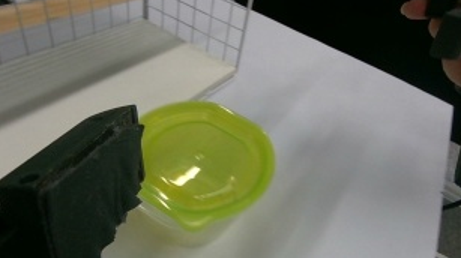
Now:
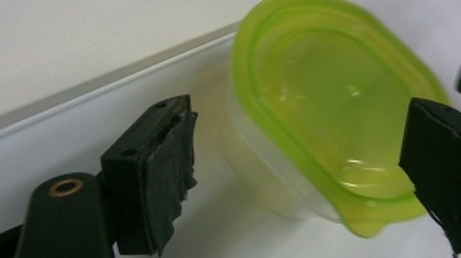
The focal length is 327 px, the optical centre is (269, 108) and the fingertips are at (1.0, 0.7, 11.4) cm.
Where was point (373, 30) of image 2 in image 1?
[216, 113]
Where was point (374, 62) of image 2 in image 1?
[221, 131]
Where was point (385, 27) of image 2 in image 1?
[224, 108]
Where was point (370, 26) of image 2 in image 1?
[214, 110]
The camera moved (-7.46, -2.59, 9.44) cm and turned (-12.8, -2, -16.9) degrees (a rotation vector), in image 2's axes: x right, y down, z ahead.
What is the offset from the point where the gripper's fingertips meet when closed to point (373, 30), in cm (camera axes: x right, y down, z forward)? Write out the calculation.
Match in image 1: (216, 113)
Lens distortion: small
Without the rotation = (216, 113) rotated by (12.8, 2, 16.9) degrees = (238, 26)
Parallax in x = 238 − 373 = -135 px
Pixels from centre = 238 − 269 = -31 px
Depth = (focal length × move right − pixels from centre × move ahead) / parallax = (327 × (-7.46) − (-31) × 9.44) / (-135) = (-2439.42 − (-292.64)) / (-135) = -2146.78 / (-135) = 15.9 cm
Right of the camera = (x − centre x) × depth / focal length = (373 − 269) × 15.9 / 327 = 5.1 cm
Down from the camera = (y − centre y) × depth / focal length = (30 − 108) × 15.9 / 327 = -3.8 cm
From the fingertips = (right, down, depth) − fingertips = (5.1, -3.8, 15.9) − (1.0, 0.7, 11.4) = (4.1, -4.5, 4.5) cm
Would the fingertips close on that exact spot? no
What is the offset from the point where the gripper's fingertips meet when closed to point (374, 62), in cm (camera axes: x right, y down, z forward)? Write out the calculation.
Match in image 1: (221, 131)
Lens distortion: small
Without the rotation = (221, 131) rotated by (12.8, 2, 16.9) degrees = (238, 45)
Parallax in x = 238 − 374 = -136 px
Pixels from centre = 238 − 269 = -31 px
Depth = (focal length × move right − pixels from centre × move ahead) / parallax = (327 × (-7.46) − (-31) × 9.44) / (-136) = (-2439.42 − (-292.64)) / (-136) = -2146.78 / (-136) = 15.8 cm
Right of the camera = (x − centre x) × depth / focal length = (374 − 269) × 15.8 / 327 = 5.1 cm
Down from the camera = (y − centre y) × depth / focal length = (62 − 108) × 15.8 / 327 = -2.2 cm
From the fingertips = (right, down, depth) − fingertips = (5.1, -2.2, 15.8) − (1.0, 0.7, 11.4) = (4.1, -2.9, 4.4) cm
Would the fingertips close on that exact spot? no
